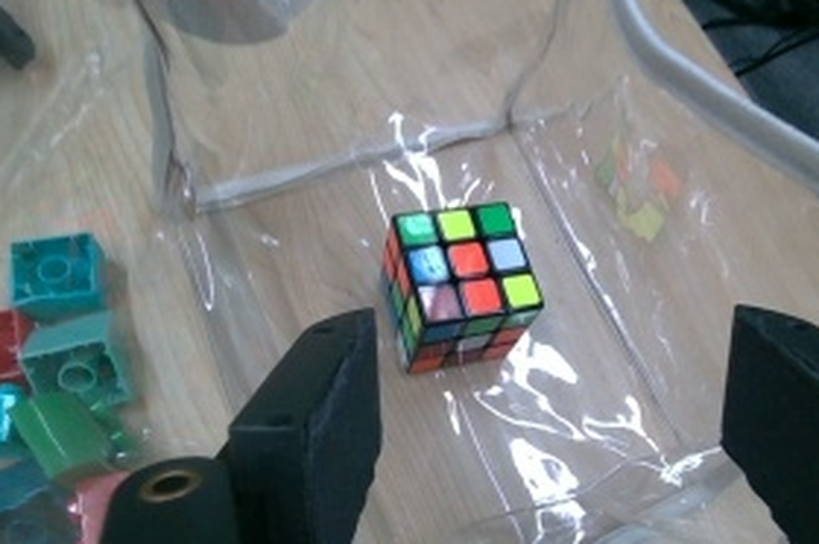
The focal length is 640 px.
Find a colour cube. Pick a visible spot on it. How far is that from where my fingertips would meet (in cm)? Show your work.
Where the fingertips would meet: pixel (549, 344), depth ≈ 11.2 cm
Colour cube: pixel (460, 276), depth ≈ 27.1 cm
Ahead = object depth - fingertip depth = 27.1 - 11.2 = 15.9 cm
Right of the fingertips ≈ -2.5 cm
Down from the fingertips ≈ -2.0 cm
Straight-line distance = √(ahead² + right² + down²) = √(15.9² + (-2.5)² + (-2.0)²) = 16.2 cm
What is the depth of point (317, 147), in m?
0.351
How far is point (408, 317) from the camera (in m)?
0.279
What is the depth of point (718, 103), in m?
0.144
